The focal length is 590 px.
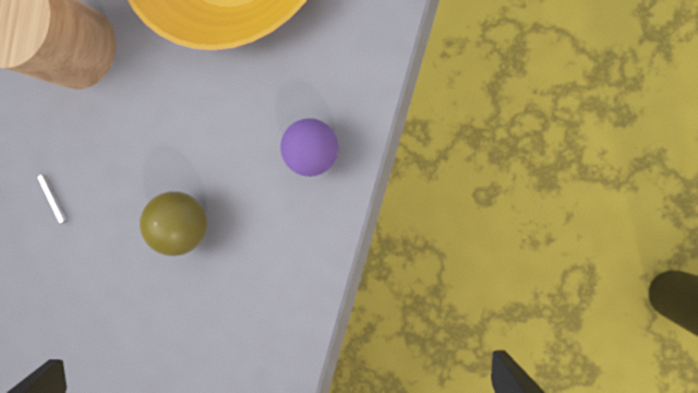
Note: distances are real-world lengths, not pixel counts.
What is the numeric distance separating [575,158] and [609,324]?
12.50 inches

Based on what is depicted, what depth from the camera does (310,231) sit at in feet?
1.188

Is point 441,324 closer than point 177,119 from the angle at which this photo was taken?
No

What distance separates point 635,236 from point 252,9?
3.155 feet

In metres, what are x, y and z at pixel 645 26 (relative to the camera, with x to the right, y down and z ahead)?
(0.556, -0.319, 1.112)

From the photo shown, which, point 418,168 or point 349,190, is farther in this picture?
point 418,168

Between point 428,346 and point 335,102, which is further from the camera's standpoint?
point 428,346

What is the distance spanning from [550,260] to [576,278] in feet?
0.190

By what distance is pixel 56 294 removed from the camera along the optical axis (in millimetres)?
407

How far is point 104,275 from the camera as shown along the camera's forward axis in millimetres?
398

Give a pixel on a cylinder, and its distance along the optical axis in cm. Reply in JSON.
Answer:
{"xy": [56, 42], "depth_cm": 35.2}

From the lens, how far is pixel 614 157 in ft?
3.662

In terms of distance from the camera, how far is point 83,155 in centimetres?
40.5

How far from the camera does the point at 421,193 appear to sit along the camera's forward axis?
47.46 inches

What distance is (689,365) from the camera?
1070 millimetres

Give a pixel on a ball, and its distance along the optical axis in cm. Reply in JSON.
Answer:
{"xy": [309, 147], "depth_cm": 32.9}

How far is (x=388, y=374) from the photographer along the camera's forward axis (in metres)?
1.208

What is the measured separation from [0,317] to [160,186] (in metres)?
0.155

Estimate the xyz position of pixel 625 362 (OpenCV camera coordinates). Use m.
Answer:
(0.513, 0.308, 1.097)
